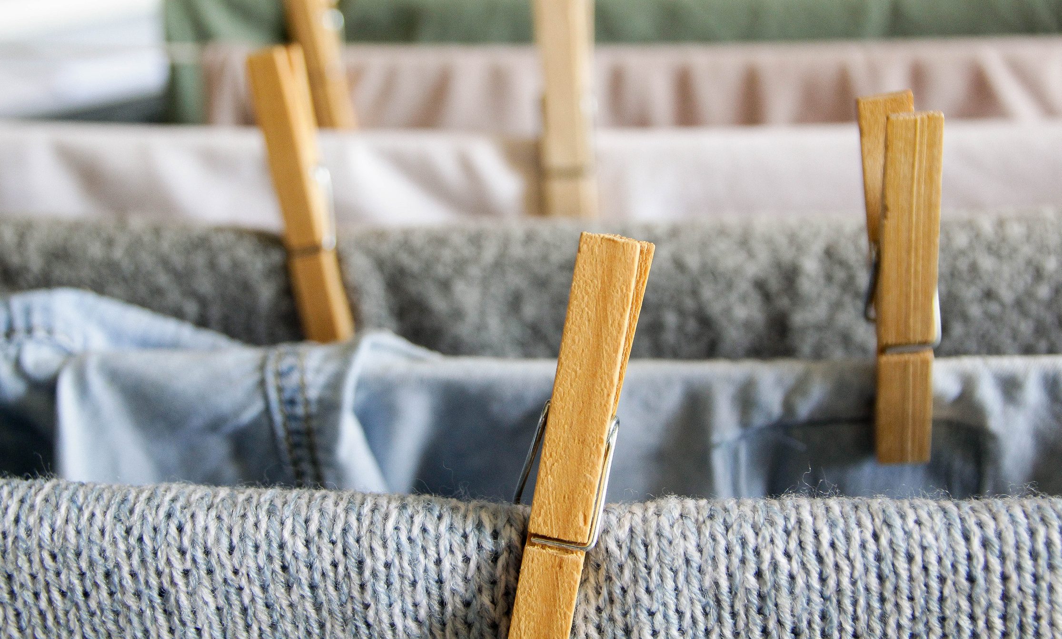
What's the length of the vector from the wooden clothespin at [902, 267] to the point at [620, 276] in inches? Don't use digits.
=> three inches
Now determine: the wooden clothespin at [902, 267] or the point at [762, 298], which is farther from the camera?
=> the point at [762, 298]
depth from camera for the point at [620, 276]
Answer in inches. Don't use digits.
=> six inches
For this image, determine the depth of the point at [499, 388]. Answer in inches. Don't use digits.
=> nine inches
